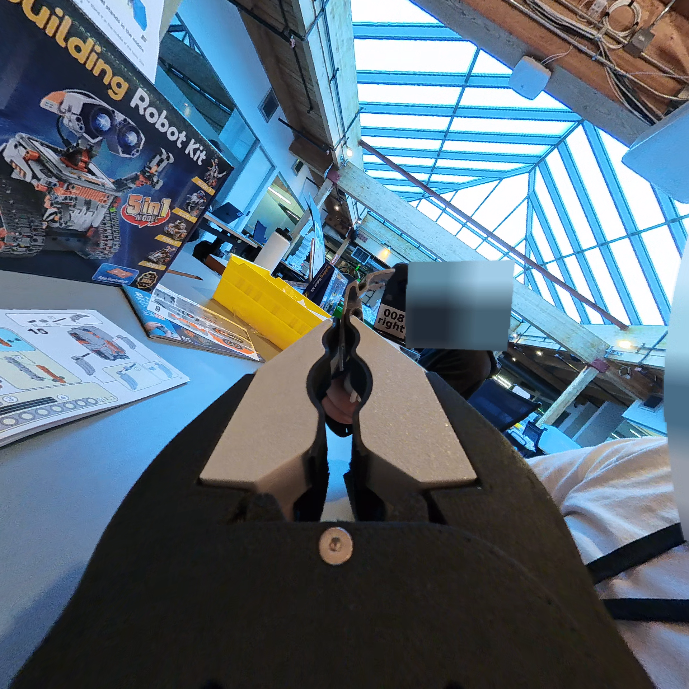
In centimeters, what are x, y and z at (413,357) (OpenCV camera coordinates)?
(5.6, 1.0, 23.4)

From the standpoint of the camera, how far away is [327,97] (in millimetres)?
4637

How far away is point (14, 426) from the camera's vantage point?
0.505 ft

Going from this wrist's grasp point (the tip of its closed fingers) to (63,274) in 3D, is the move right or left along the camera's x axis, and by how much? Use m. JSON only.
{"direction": "left", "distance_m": 0.310}

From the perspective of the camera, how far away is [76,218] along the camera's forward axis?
292mm

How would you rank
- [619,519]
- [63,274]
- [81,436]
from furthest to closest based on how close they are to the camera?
[63,274]
[619,519]
[81,436]

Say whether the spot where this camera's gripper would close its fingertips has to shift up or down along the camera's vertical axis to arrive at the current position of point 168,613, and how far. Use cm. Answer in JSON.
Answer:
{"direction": "down", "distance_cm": 5.4}

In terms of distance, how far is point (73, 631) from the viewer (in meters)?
0.044

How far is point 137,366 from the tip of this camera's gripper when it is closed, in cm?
23.1

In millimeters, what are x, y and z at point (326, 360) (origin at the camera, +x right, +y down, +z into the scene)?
(-7, 6, 104)

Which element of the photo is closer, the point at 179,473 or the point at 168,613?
the point at 168,613

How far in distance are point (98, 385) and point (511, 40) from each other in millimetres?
2984

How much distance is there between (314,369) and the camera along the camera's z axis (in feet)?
0.322

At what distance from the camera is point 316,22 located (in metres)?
3.532

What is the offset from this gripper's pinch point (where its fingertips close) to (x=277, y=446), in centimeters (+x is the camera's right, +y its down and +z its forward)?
(-1.6, 4.0, -8.1)

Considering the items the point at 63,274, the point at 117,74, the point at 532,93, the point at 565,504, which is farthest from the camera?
the point at 532,93

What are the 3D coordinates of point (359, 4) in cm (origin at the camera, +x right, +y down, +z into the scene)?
(20.8, -462.8, 393.5)

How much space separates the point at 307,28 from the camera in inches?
136.24

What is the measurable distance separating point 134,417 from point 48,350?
0.084 m

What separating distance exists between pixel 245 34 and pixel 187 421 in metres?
6.301

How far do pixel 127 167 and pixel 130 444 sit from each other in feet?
0.920

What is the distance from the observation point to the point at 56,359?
0.218 meters

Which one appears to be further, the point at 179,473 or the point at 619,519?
the point at 619,519

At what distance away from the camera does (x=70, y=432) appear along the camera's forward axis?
182 millimetres

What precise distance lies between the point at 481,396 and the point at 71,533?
1.541 metres

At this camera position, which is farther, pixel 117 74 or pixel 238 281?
pixel 238 281
